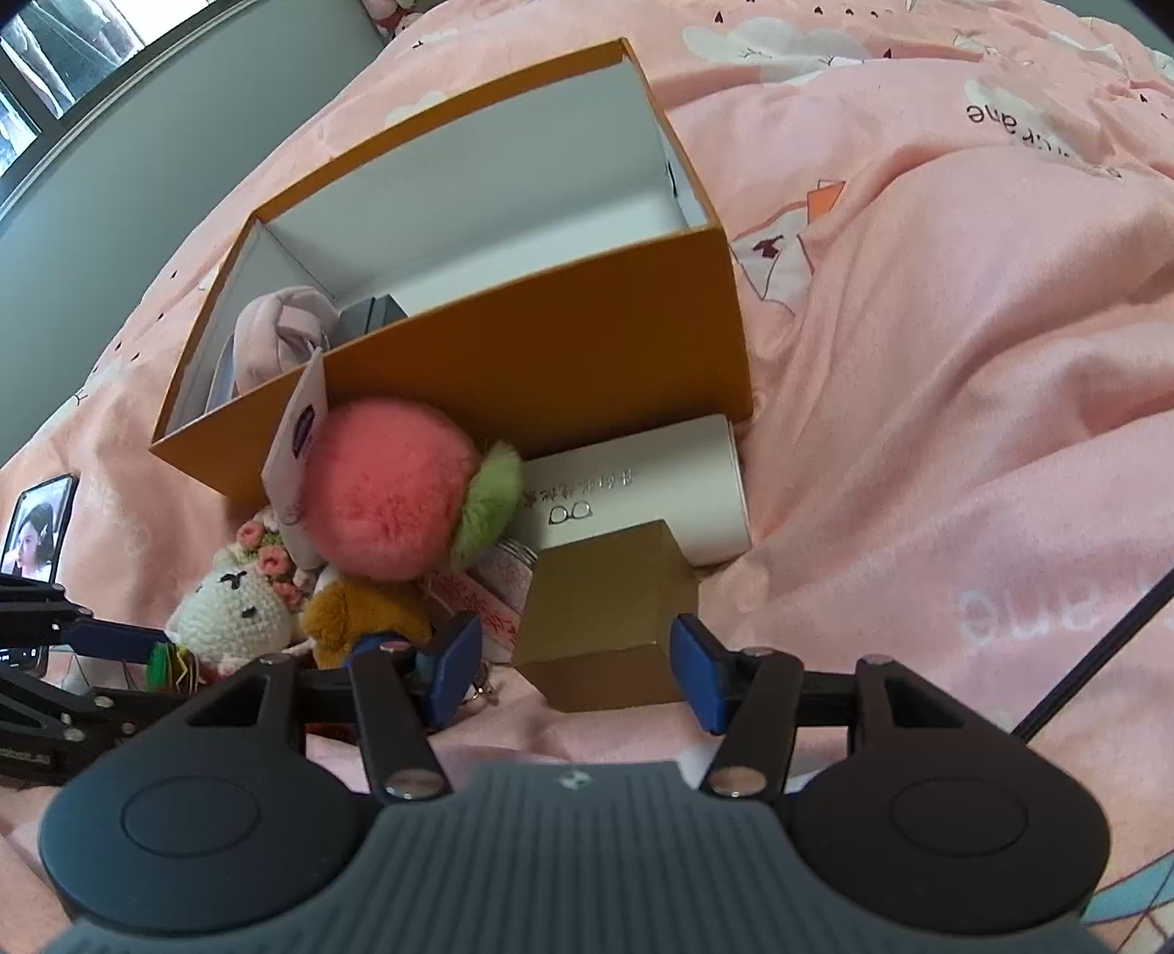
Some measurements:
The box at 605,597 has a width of seven centimetres.
